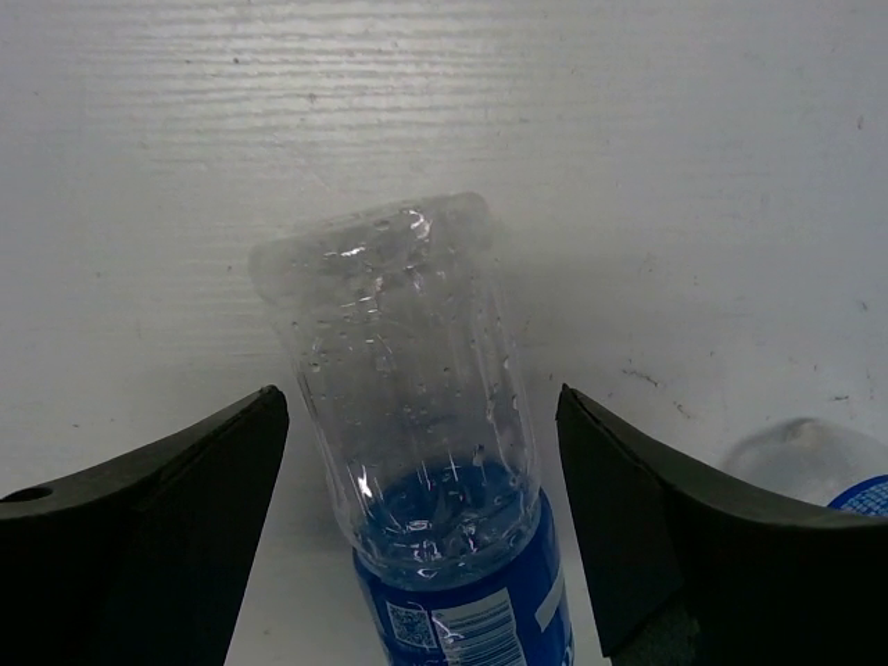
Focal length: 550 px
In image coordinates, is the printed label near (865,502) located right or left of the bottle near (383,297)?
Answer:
right
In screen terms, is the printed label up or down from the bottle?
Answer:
down
